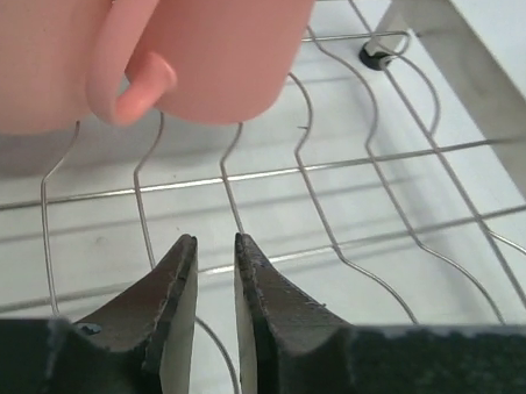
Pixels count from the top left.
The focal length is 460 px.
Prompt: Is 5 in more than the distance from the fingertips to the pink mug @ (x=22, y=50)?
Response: Yes.

